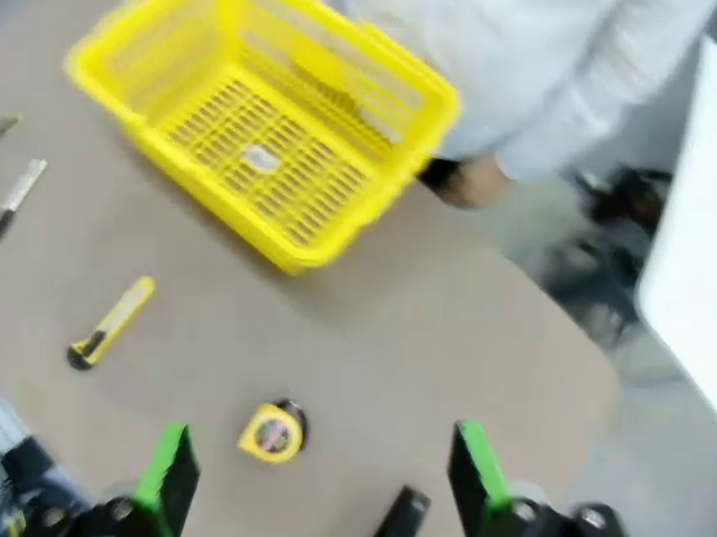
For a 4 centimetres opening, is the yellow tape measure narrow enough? No
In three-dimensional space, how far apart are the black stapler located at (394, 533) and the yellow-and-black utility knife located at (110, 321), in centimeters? 40.9
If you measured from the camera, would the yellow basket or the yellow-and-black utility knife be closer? yellow-and-black utility knife
